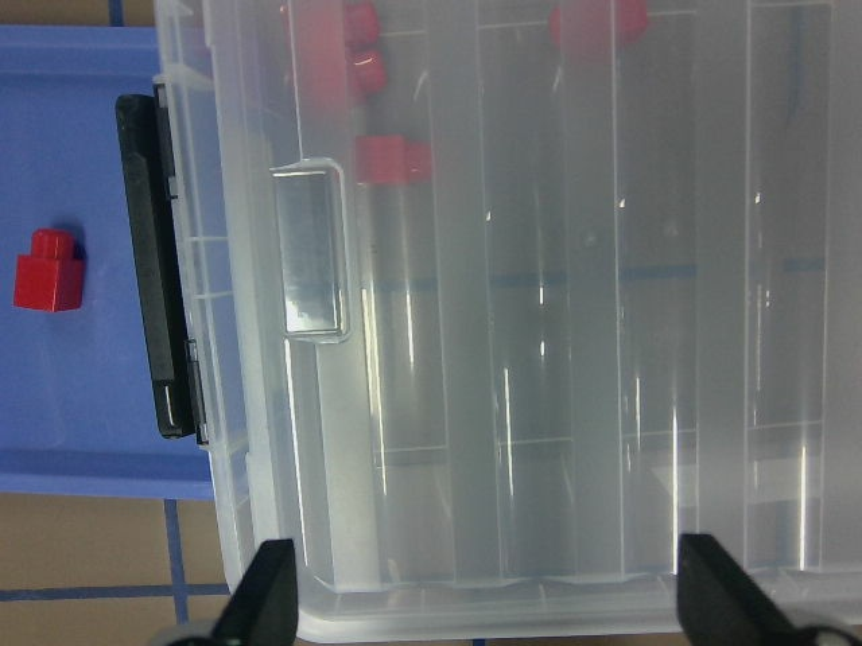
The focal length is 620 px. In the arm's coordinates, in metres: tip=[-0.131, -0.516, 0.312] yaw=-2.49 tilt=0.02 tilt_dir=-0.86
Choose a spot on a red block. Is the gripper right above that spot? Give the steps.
Red block: pixel (49, 275)
Going straight down, the gripper lands at: (455, 364)
Error right in the picture ~ -0.284 m
Error up in the picture ~ 0.073 m
Picture right, in the arm's axes = (cos(yaw), sin(yaw)) = (cos(-2.49), sin(-2.49)) = (-0.795, -0.606)
Picture up, in the arm's axes = (-sin(yaw), cos(yaw)) = (0.606, -0.795)
Move = error right * picture right + error up * picture up = -0.284 * (-0.795, -0.606) + 0.073 * (0.606, -0.795) = (0.270, 0.114) m
New position = tip + move = (-0.131, -0.516) + (0.270, 0.114) = (0.139, -0.402) m
Length of the move = sqrt(0.270**2 + 0.114**2) = 0.293 m
Lined up (within 0.02 m)? 0.293 >= 0.02, so no
